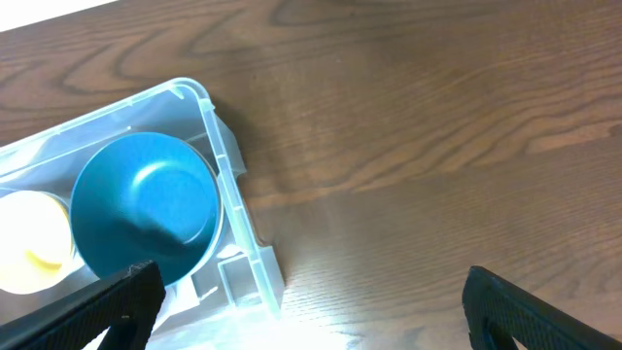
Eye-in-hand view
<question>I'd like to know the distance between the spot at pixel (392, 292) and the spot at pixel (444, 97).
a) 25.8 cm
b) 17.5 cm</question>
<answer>a</answer>
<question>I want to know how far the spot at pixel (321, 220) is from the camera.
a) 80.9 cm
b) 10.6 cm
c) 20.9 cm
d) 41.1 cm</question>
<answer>d</answer>
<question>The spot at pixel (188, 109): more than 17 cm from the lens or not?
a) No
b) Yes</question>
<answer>b</answer>
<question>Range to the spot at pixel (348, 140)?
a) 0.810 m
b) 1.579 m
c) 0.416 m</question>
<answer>c</answer>
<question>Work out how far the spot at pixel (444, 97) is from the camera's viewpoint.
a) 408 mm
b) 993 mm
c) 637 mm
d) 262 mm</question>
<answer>a</answer>
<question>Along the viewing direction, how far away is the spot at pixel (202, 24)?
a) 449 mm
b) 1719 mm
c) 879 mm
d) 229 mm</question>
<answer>a</answer>
